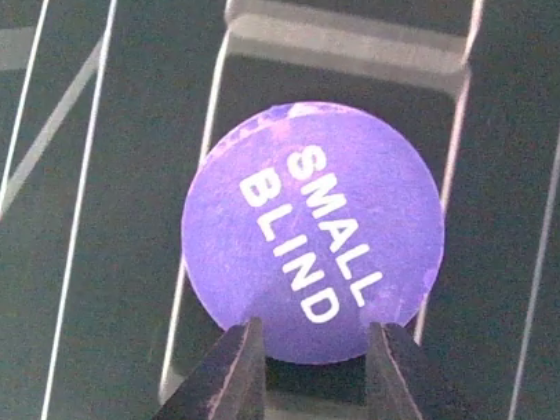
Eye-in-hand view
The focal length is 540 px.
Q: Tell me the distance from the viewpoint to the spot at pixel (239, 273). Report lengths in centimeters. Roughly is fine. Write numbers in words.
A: nine centimetres
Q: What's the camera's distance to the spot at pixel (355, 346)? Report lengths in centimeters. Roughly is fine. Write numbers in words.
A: ten centimetres
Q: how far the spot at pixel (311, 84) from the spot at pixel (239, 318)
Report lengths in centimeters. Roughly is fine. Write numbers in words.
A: four centimetres
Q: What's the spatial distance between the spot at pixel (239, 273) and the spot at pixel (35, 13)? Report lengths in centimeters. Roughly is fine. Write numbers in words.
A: six centimetres
